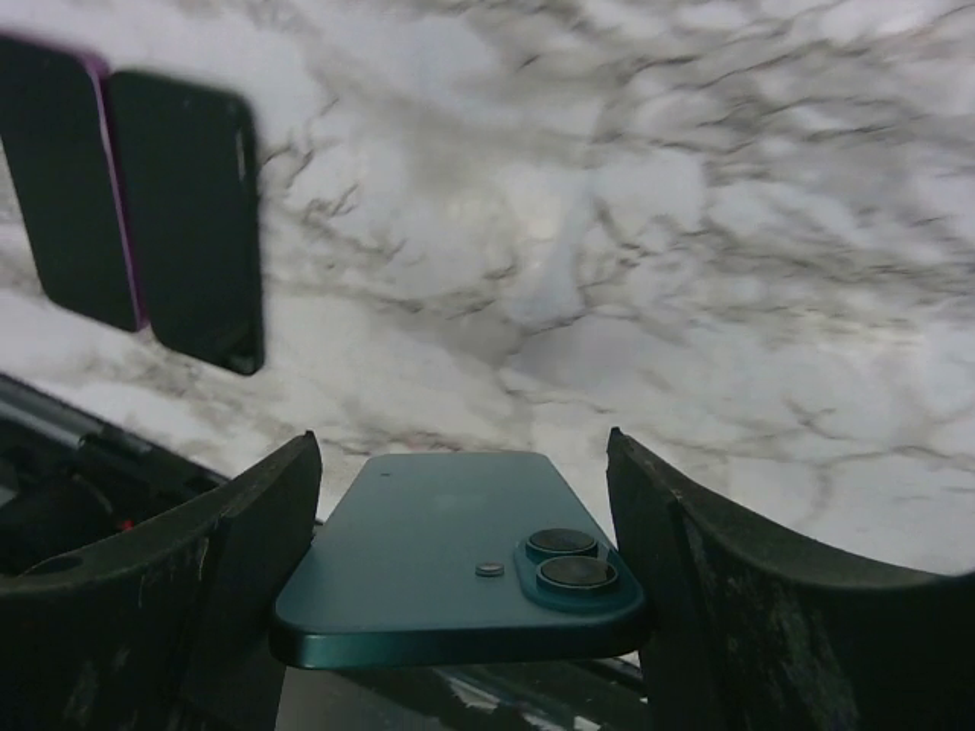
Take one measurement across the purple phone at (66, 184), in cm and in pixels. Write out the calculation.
True span ~ 14.4 cm
Edges: (45, 41), (86, 316)
Apparent span = sqrt((86 - 45)**2 + (316 - 41)**2) = 278 px
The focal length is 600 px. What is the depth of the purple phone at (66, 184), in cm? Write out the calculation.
Depth = focal length * true span / apparent span = 600 * 14.4 / 278 = 31.1 cm
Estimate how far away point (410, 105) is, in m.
0.24
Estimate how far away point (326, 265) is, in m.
0.29
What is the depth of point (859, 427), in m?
0.24
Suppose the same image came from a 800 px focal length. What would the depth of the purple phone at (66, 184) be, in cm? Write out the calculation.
Depth = focal length * true span / apparent span = 800 * 14.4 / 278 = 41.4 cm
